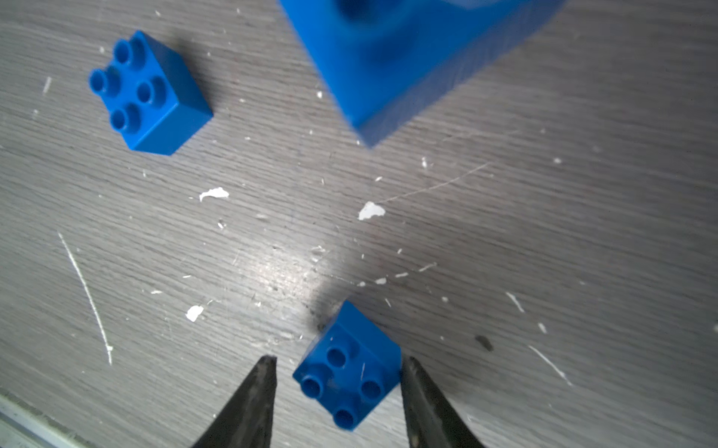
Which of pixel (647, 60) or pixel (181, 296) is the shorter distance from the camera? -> Pixel (647, 60)
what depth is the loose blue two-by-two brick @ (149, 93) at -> 9.9 cm
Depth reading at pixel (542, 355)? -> 9.6 cm
